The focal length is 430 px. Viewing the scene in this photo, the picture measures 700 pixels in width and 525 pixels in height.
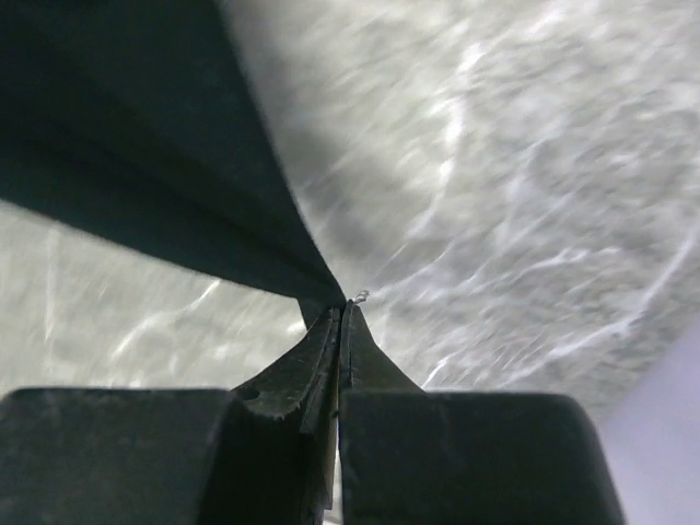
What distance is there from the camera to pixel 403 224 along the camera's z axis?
0.654 feet

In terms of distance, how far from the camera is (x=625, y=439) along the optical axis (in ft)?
0.833

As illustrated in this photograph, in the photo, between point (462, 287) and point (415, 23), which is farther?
point (462, 287)

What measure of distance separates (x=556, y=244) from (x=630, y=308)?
0.192 feet

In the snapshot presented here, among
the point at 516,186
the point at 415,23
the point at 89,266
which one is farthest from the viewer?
the point at 89,266

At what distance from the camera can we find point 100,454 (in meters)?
0.031

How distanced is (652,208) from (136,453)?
0.225 meters

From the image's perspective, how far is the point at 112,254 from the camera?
20.8 centimetres

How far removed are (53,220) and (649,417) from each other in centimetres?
33.1

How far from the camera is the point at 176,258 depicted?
0.205 metres

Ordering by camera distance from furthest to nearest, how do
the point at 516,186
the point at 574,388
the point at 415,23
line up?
the point at 574,388 > the point at 516,186 > the point at 415,23

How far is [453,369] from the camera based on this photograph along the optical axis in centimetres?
23.8

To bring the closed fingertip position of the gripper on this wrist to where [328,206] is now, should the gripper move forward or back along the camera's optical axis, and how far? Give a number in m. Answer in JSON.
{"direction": "forward", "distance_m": 0.047}

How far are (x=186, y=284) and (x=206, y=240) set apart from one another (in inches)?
1.26

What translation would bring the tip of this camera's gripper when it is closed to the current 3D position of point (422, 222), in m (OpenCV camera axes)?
(0.035, -0.036, 0.050)

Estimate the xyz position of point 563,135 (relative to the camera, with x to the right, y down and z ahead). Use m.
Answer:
(0.086, -0.053, 0.180)

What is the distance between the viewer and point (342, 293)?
199mm

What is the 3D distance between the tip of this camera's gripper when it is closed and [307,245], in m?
0.062

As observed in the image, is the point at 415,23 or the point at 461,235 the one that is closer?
the point at 415,23

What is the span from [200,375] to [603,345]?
0.729ft

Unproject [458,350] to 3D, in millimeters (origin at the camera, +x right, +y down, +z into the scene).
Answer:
(54, 49, 232)

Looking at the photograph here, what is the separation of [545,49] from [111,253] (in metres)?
0.213

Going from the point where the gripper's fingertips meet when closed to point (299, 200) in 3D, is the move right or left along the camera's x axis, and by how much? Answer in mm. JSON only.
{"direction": "left", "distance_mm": 22}

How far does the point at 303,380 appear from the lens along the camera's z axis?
83mm

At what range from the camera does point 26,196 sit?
0.623 ft

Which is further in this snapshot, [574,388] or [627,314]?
[574,388]

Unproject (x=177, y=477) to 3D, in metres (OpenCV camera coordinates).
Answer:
(-0.013, 0.015, 0.030)
